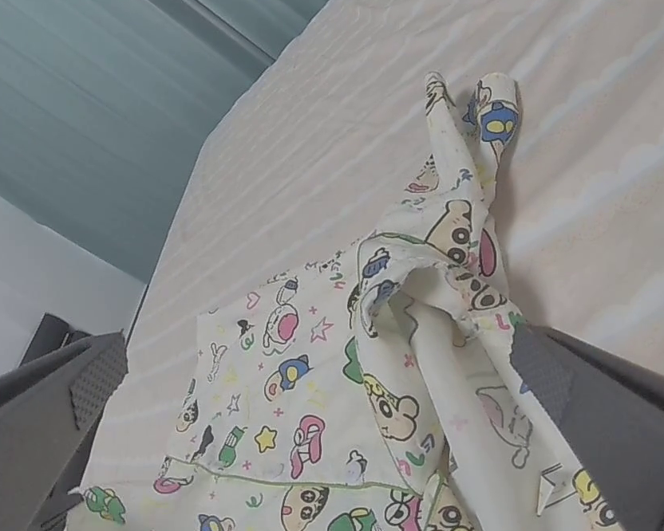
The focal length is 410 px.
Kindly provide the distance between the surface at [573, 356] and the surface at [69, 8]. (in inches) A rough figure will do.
It's about 72 in.
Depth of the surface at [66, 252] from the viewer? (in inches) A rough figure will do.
Roughly 85 in.
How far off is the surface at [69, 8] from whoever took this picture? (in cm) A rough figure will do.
The surface at [69, 8] sits about 120 cm away.
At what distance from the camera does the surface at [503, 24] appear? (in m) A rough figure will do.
It's about 0.36 m away.
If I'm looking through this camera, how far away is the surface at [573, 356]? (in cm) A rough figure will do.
8 cm from the camera.
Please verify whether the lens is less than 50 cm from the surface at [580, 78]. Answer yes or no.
Yes
